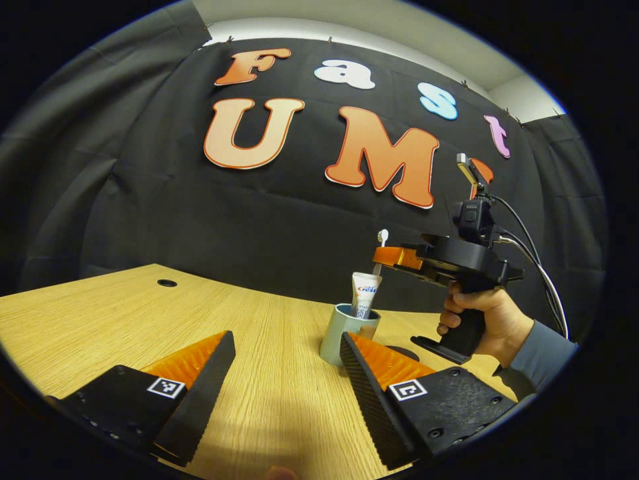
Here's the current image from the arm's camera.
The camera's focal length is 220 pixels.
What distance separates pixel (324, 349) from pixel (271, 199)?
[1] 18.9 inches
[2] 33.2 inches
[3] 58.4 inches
1
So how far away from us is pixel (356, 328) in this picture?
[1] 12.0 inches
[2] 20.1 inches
1
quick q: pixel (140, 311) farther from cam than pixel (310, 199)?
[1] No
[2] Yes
1
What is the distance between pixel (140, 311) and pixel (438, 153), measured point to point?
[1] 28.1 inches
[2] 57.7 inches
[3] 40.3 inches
3
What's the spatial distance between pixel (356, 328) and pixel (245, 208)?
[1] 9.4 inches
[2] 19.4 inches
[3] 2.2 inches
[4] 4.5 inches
2
